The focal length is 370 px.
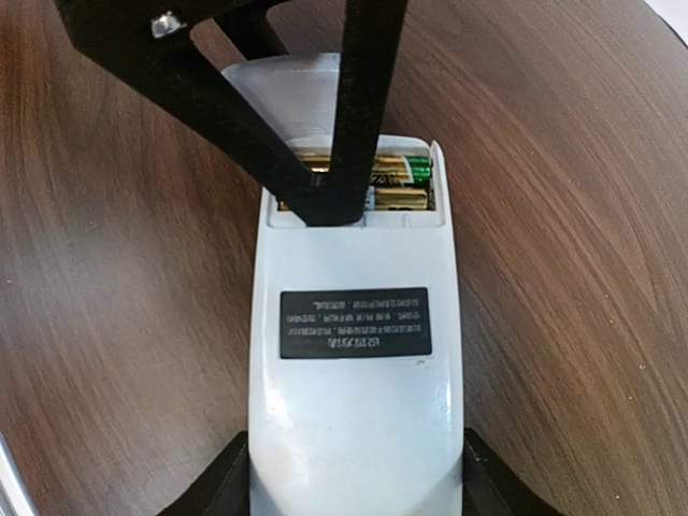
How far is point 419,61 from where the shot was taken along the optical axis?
0.15m

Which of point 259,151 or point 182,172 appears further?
point 182,172

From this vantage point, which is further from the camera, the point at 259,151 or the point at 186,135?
the point at 186,135

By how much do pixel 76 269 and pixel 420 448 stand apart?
0.12 m

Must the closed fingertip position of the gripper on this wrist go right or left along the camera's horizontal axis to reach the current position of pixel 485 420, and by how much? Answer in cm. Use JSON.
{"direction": "right", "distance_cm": 4.5}

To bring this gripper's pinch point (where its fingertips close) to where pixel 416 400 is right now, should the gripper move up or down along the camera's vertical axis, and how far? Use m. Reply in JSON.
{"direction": "up", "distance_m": 0.020}

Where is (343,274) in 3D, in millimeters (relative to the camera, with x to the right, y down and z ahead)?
(-1, 5, 91)

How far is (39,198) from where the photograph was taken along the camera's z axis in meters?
0.11

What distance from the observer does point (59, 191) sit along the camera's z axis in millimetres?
110

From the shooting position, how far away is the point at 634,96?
190 mm

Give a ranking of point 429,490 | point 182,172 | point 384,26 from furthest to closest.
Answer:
1. point 182,172
2. point 429,490
3. point 384,26

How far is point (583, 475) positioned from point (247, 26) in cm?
20.8

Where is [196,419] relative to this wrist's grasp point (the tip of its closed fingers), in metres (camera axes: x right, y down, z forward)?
(-0.048, -0.005, 0.004)

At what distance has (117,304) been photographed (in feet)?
0.34

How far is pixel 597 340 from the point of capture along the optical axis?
0.12 meters

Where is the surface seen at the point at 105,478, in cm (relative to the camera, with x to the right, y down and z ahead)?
(-7.9, 7.2, 8.4)

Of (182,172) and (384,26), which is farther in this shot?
(182,172)

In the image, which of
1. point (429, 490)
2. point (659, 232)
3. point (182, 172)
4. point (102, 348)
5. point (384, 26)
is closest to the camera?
point (384, 26)

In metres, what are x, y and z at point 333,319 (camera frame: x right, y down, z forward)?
(-0.004, 0.015, 0.087)

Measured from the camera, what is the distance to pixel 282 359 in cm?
8.4

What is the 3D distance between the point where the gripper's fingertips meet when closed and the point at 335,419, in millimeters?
22

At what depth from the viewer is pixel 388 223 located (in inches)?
3.78

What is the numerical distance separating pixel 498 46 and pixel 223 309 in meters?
0.19

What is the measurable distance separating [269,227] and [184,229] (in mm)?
39

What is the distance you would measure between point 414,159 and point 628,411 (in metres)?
0.14

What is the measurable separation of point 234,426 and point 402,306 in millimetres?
62

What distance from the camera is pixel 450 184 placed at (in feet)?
0.44
